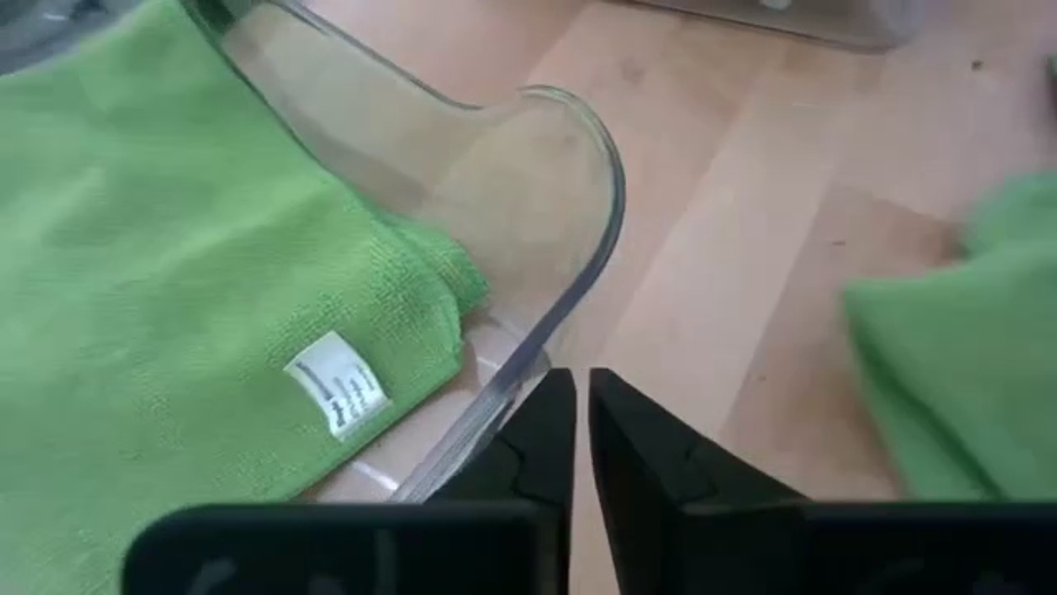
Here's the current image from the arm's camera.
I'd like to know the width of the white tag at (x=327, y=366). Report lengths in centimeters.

About 1.9 cm across.

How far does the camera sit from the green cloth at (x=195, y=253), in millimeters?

Somewhere near 180 mm.

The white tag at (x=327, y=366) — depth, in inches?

That's 6.6 in.

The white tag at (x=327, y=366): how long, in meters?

0.030 m or so.

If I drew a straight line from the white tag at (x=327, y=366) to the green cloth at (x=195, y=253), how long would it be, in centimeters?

~6.3 cm

